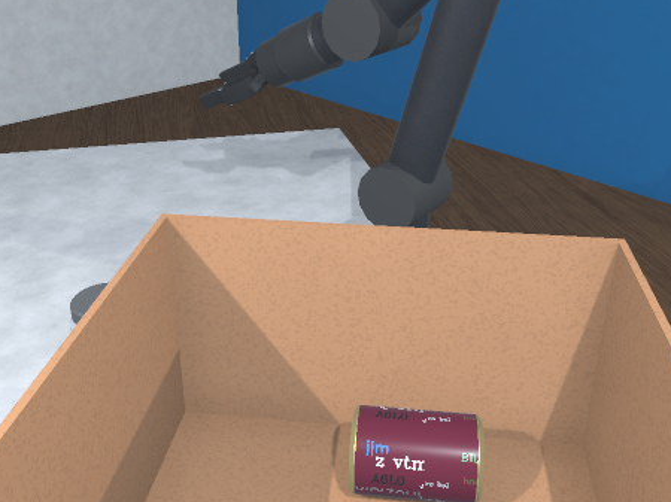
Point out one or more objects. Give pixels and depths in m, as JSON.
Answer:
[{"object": "can", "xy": [416, 455], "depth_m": 0.624}]

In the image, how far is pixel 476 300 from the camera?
2.177ft

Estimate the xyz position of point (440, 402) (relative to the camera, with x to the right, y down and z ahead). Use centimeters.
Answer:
(10.0, 14.4, 72.0)

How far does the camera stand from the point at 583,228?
2.70 meters

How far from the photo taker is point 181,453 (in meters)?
0.71

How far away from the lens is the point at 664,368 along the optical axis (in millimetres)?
504

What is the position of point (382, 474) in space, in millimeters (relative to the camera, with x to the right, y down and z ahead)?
(38, 183, 627)

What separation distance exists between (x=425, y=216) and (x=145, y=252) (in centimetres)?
41.5

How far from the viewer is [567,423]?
28.14 inches

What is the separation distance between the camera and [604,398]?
64.9cm

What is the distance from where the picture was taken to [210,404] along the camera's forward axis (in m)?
0.75

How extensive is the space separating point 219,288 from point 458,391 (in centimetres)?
24.3

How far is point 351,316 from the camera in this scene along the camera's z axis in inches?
27.03

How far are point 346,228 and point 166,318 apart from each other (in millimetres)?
185
